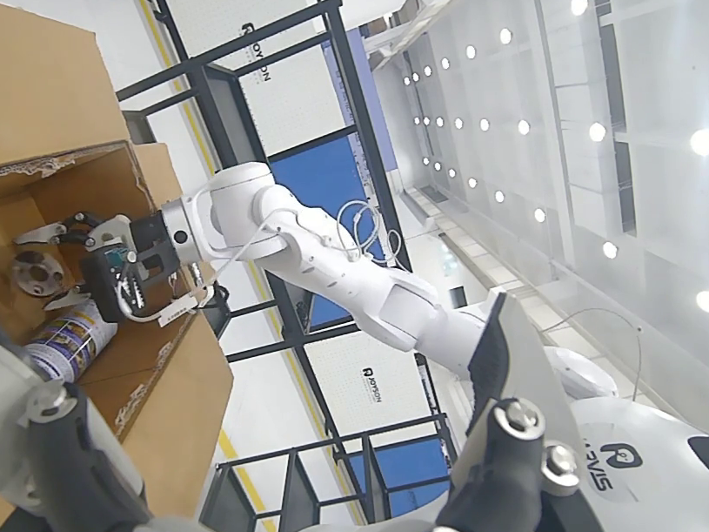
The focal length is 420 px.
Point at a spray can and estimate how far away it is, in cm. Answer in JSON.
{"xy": [72, 339], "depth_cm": 45.3}
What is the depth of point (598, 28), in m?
4.024
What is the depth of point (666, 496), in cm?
34.0
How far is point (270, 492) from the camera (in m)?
2.607
